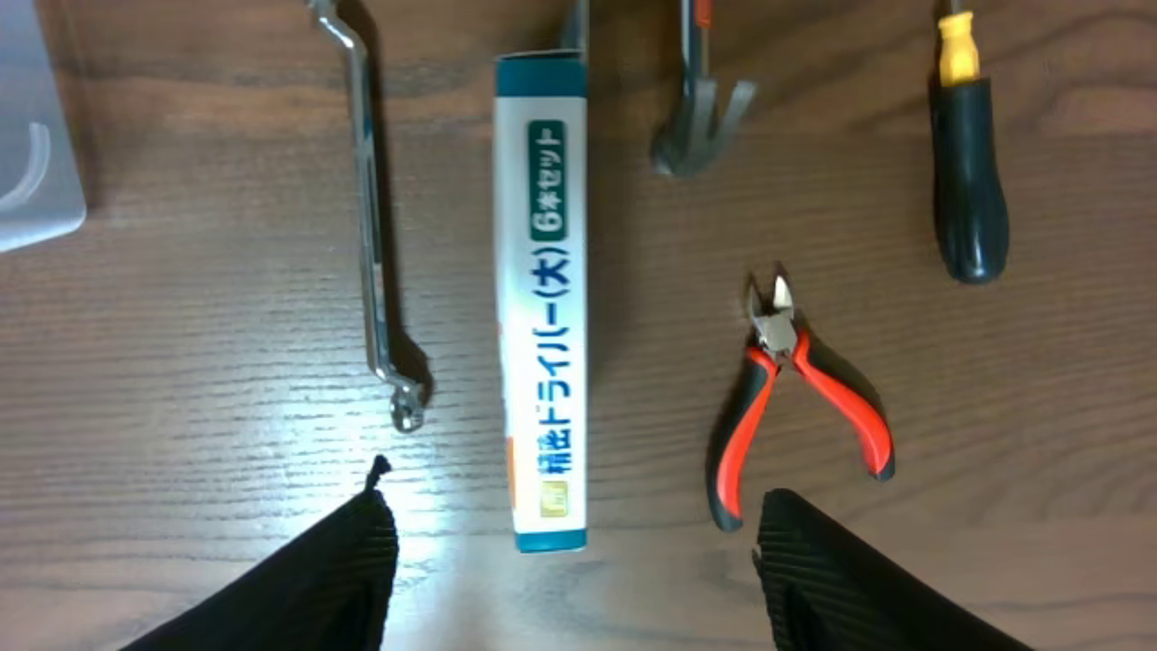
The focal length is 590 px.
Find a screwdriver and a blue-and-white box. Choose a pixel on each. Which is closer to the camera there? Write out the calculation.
Screwdriver: at (968, 152), depth ~ 21.3 cm
Blue-and-white box: at (548, 290), depth ~ 14.7 cm
Depths: 14.7 < 21.3
Closer to the camera: blue-and-white box
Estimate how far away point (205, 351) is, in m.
0.218
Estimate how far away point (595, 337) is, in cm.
23.3
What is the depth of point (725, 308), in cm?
23.6
